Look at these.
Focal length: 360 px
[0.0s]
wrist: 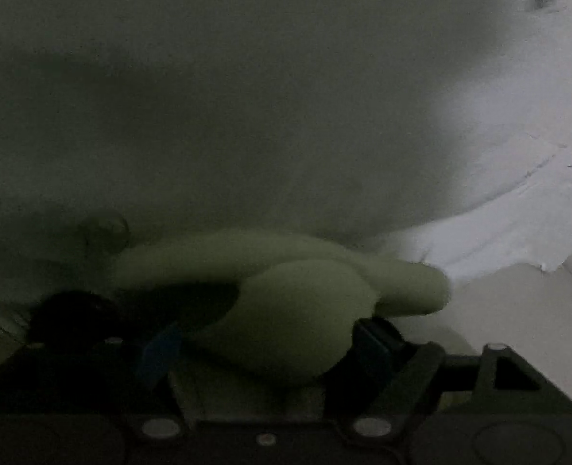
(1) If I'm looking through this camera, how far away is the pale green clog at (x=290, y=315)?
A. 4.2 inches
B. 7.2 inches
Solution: B
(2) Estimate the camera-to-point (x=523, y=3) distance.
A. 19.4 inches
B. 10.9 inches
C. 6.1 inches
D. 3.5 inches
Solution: C
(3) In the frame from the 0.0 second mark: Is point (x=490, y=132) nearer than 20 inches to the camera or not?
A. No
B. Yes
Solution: B
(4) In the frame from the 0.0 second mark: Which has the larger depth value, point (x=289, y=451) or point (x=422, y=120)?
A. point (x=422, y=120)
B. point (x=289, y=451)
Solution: A
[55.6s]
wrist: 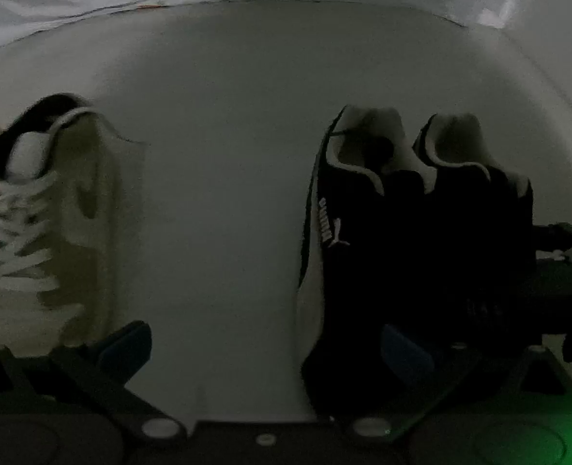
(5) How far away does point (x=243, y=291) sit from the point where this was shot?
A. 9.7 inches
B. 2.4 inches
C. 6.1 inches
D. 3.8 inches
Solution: A
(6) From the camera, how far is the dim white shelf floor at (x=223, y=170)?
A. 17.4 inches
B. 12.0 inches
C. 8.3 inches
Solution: B
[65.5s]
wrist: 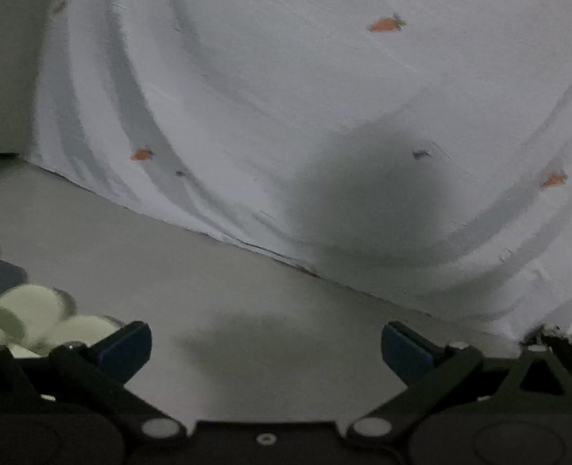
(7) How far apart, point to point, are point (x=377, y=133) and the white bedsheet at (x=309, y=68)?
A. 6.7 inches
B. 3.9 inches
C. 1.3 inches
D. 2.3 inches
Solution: A
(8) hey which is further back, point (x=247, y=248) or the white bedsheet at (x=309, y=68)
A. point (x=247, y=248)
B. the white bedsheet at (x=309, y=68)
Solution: A
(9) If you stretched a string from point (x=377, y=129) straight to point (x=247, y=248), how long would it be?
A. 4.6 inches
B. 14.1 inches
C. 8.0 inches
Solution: B
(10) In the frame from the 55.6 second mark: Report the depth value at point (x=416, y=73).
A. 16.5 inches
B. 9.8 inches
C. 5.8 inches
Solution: A
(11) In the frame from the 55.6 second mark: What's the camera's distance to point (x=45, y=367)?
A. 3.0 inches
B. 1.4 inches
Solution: A
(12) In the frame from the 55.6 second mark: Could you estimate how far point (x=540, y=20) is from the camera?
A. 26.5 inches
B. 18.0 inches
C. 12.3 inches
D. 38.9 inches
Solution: B
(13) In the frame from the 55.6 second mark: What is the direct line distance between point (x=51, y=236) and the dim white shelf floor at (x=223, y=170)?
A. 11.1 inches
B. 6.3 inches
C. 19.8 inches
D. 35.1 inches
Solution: B
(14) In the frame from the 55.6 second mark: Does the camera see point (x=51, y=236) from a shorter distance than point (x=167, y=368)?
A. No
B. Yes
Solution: B
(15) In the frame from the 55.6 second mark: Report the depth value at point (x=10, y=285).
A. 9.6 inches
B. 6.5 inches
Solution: B
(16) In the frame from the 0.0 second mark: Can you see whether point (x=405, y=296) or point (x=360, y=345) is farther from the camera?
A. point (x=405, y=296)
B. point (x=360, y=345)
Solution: A
